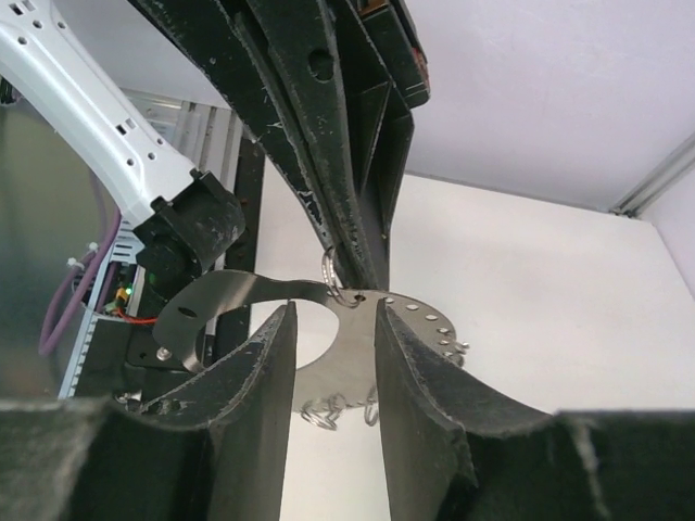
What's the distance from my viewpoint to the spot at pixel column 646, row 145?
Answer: 0.787 m
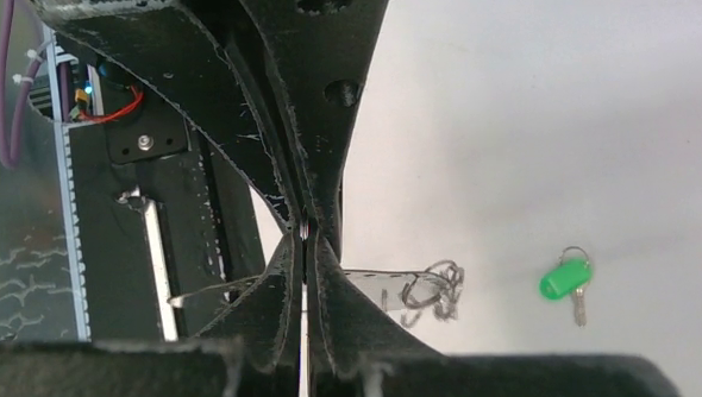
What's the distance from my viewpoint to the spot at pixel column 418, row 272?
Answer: 0.445 m
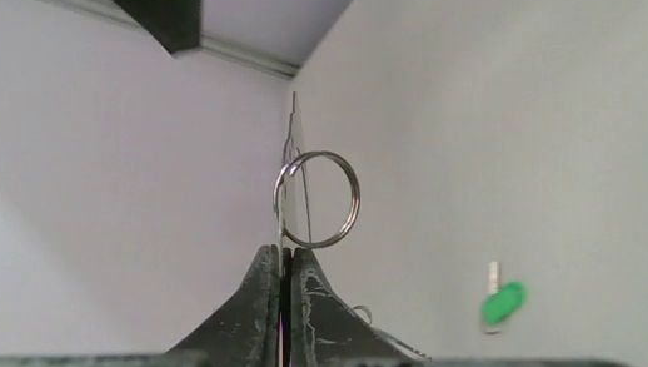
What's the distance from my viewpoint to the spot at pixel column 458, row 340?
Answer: 0.512 m
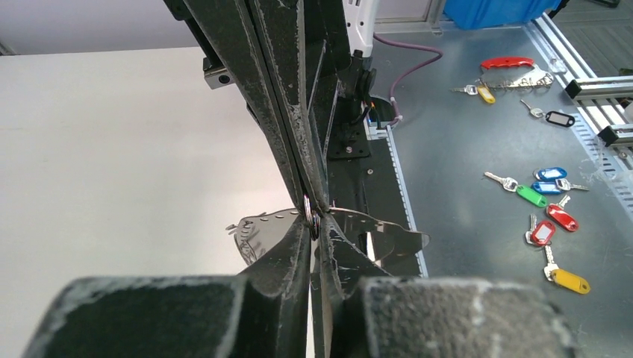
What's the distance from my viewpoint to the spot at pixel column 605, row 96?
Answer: 0.623 m
